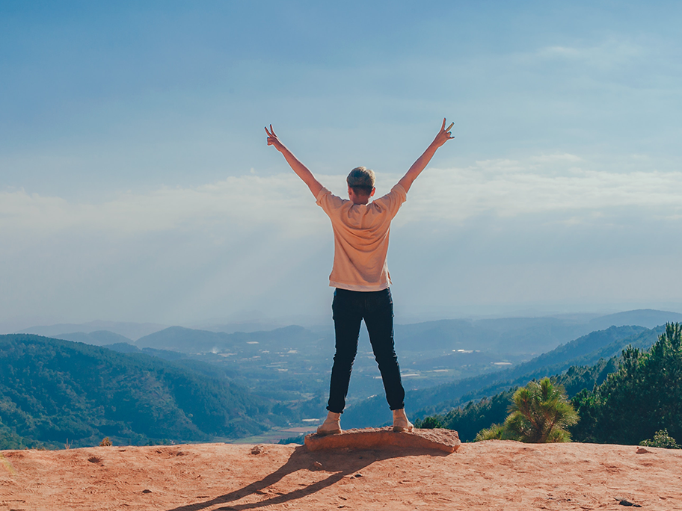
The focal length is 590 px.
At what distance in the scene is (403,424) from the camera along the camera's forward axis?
7.23 meters

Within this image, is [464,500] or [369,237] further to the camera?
[369,237]

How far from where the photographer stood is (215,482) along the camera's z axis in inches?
239

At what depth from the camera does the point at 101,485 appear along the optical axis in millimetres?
5809

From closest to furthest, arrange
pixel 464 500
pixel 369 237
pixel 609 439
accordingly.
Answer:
pixel 464 500 < pixel 369 237 < pixel 609 439

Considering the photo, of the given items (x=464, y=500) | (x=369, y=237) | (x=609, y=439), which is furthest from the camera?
(x=609, y=439)

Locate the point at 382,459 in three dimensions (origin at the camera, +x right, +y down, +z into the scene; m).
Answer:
(0.46, 2.30, 6.68)

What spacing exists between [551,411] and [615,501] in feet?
44.7

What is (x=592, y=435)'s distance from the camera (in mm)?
34680

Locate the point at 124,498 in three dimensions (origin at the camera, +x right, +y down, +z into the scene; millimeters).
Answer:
(-2036, 2282, 5435)

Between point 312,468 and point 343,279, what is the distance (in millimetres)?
2101

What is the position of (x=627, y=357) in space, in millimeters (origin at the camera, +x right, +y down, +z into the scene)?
(18741, 6689, 39467)

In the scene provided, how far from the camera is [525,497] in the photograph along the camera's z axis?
219 inches

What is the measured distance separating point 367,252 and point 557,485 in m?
3.02

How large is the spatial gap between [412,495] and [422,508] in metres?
0.38

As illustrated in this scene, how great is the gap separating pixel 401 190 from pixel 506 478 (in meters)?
3.24

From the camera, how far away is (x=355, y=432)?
710 cm

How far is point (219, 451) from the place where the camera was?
736 cm

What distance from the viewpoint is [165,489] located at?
5.80m

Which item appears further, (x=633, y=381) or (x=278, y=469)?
(x=633, y=381)

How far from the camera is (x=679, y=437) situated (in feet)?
108

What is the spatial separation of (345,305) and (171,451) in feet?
9.83

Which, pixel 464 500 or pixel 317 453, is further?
pixel 317 453
